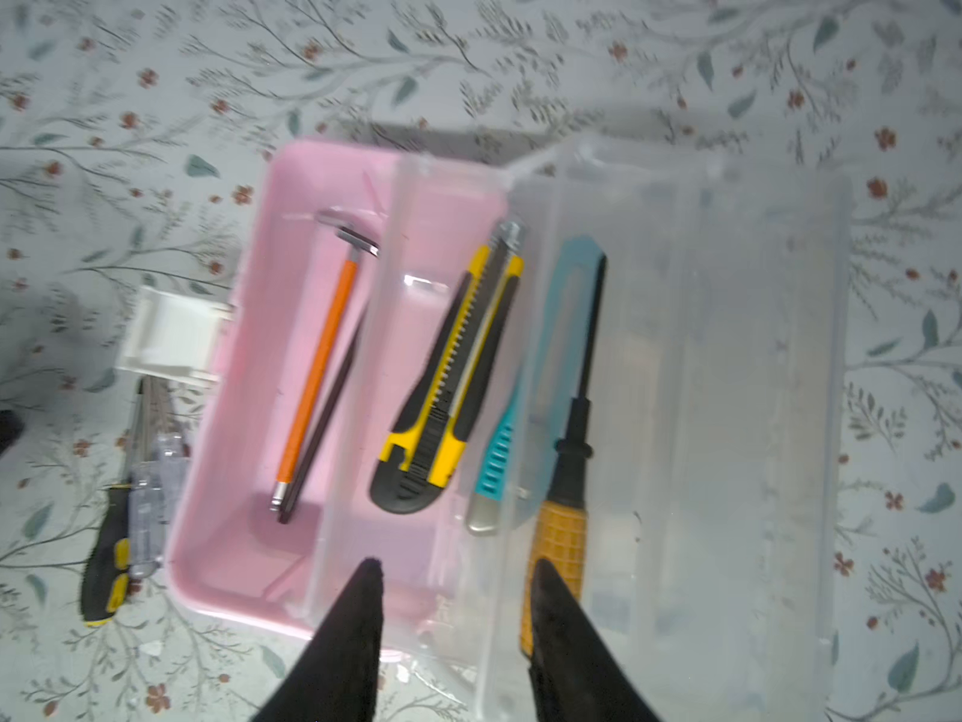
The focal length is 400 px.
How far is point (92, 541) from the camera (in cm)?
29.9
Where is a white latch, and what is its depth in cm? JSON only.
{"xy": [174, 327], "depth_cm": 24.7}
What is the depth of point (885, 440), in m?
0.280
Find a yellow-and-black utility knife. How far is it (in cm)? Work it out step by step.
Pixel: (427, 440)
Endpoints: (394, 512), (520, 239)
Apparent size = sqrt((520 - 394)**2 + (512 - 239)**2) = 301 px
True size ~ 15.2 cm
Distance = focal length * true size / apparent size = 400 * 15.2 / 301 = 20.2 cm
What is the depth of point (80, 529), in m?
0.301
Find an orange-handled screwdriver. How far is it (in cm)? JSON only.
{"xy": [559, 532], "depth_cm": 16.0}
